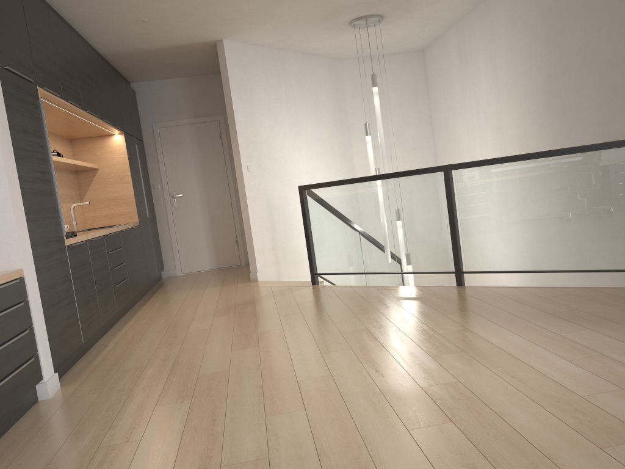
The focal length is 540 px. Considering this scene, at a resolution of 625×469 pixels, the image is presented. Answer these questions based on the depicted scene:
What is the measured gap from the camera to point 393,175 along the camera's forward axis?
4.68 m

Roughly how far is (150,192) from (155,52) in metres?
2.01

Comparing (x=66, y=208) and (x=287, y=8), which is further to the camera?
(x=66, y=208)

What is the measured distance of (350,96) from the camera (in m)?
7.74

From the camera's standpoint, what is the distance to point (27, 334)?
2932mm

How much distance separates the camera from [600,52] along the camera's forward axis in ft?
13.6

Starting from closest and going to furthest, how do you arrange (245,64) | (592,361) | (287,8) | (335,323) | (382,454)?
1. (382,454)
2. (592,361)
3. (335,323)
4. (287,8)
5. (245,64)

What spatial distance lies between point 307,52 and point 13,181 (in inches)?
188

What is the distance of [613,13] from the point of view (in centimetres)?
395

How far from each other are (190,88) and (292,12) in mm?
2586

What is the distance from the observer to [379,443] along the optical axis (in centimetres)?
202

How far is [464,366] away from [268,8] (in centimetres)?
391

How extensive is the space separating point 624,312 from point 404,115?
519 centimetres

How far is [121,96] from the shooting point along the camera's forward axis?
6.36m

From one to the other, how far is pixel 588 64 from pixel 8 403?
15.0 ft

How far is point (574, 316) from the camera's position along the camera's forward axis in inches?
127

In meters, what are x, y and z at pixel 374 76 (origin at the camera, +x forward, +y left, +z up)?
(5.85, -0.67, 1.71)

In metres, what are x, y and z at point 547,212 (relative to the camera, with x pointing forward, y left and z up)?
(3.97, -1.73, 0.16)

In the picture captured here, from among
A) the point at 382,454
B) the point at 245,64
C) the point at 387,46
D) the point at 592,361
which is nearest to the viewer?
the point at 382,454

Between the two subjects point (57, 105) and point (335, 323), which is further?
point (57, 105)

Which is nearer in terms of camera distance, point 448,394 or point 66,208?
point 448,394

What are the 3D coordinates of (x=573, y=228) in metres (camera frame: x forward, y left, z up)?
(3.88, -1.87, 0.05)

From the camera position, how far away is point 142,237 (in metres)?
6.39
